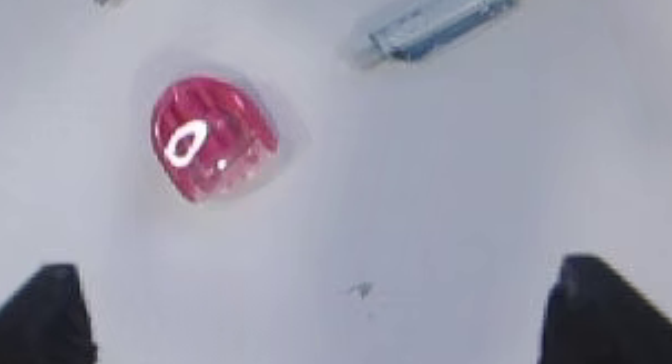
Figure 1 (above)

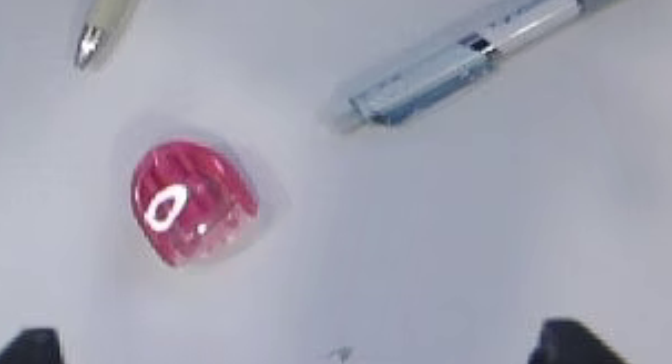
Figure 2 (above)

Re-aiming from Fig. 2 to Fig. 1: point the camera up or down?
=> down
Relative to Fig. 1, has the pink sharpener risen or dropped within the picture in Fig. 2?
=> dropped
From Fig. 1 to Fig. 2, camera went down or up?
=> up
